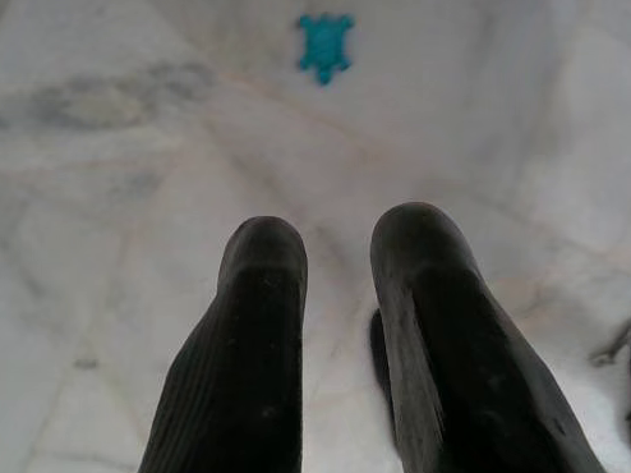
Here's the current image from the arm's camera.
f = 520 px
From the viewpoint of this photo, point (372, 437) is 0.65 m away.
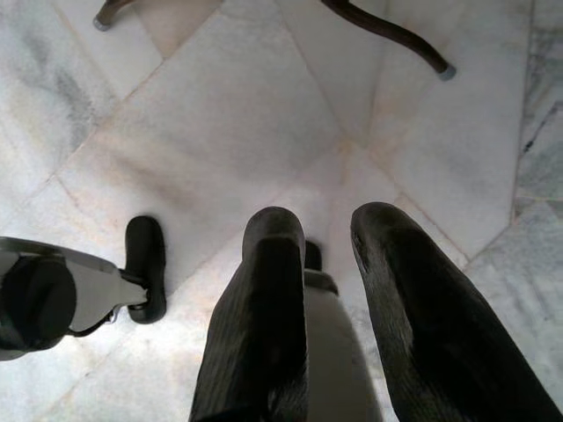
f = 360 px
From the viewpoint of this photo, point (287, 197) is 0.63 m away.
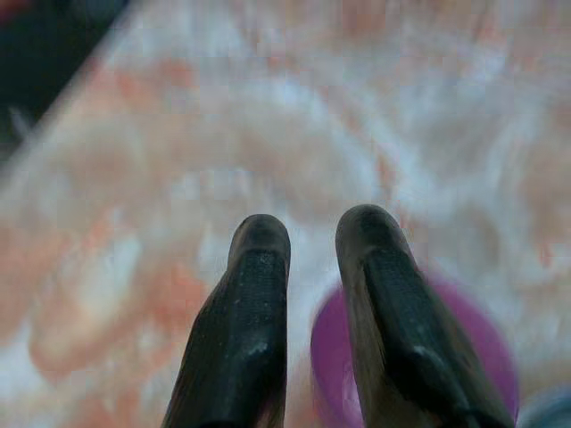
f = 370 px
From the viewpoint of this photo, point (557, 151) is 0.34 m away.
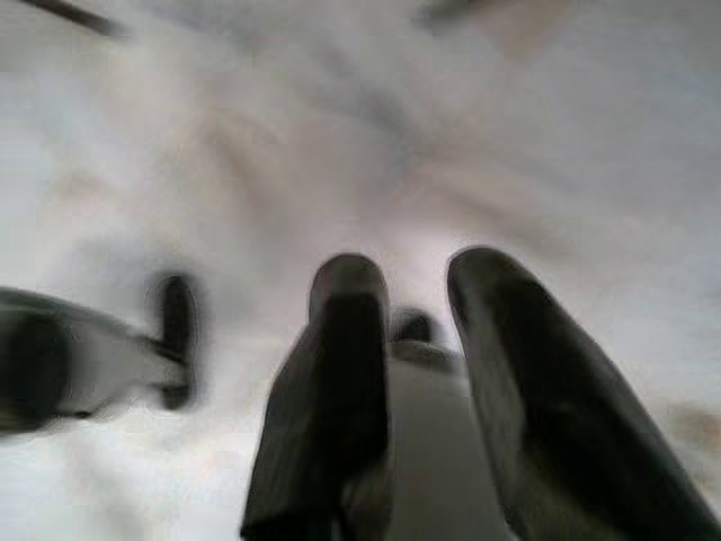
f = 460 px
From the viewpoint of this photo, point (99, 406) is 0.40 m away.
